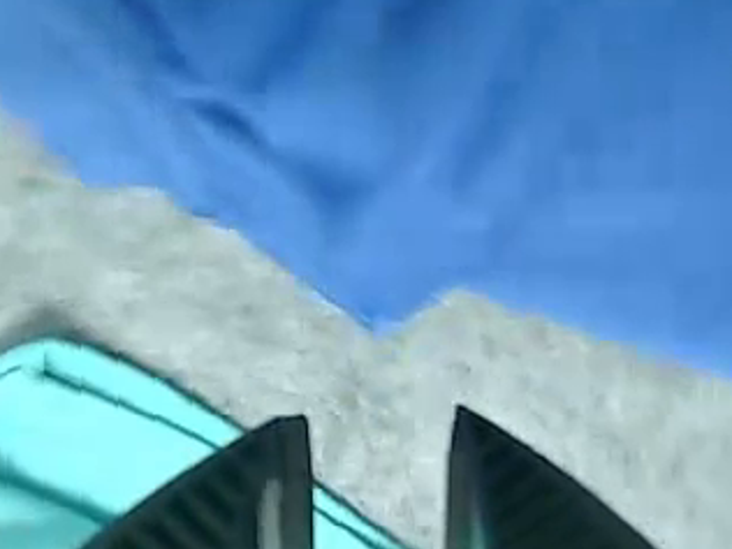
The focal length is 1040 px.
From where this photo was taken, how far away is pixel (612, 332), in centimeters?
21.1 centimeters
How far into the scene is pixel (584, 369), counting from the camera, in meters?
0.218 meters
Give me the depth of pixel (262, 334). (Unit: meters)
0.223 meters
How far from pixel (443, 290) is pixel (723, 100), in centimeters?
6.4 centimeters
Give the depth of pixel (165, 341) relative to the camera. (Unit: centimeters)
22.5 centimeters
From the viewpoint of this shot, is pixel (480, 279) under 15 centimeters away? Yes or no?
no
